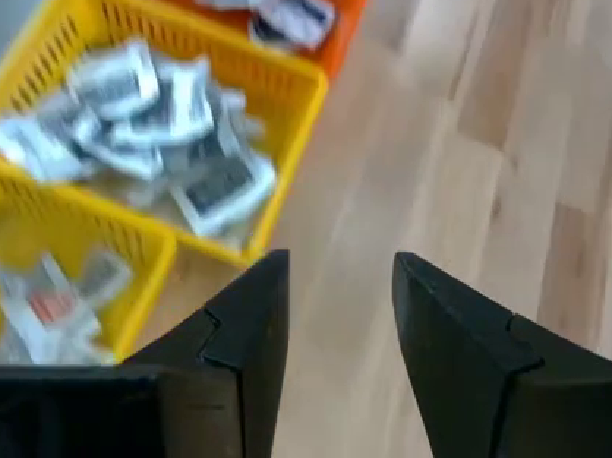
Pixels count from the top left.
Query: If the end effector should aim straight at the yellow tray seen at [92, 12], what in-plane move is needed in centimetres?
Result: left: 13.0 cm, then up: 6.4 cm
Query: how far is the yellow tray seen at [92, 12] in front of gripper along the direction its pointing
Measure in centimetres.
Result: approximately 18.9 cm
